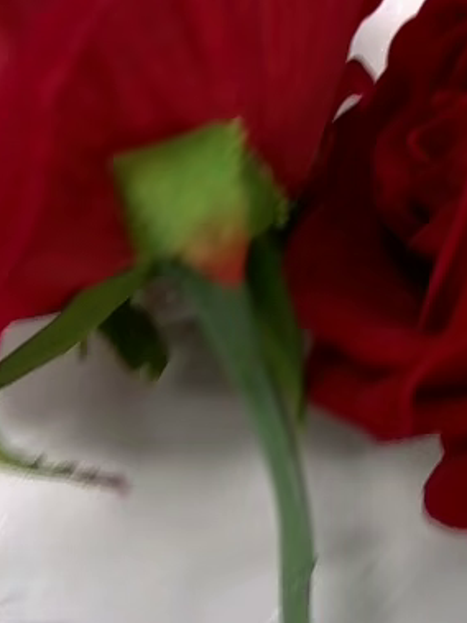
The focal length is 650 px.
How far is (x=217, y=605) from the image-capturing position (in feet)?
0.371

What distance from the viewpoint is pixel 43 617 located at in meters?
0.113

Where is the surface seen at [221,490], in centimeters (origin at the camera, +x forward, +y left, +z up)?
(11.5, 0.2, -3.2)

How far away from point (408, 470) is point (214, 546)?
0.038m

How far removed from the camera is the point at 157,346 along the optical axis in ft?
0.376

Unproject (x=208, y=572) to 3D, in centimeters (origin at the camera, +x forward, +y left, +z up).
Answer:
(11.4, 0.4, -4.6)

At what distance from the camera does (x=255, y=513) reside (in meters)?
0.115

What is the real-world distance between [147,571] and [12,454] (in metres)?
0.031

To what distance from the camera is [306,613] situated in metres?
0.111

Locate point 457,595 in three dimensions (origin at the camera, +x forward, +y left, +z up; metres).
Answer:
(0.113, -0.041, -0.052)

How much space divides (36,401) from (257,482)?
1.63 inches

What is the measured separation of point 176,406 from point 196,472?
0.48 inches

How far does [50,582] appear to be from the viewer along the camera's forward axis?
0.373 feet

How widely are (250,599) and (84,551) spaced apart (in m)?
0.030

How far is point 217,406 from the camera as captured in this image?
0.116m

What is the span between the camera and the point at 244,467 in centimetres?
11.5

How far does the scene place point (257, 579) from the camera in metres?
0.114
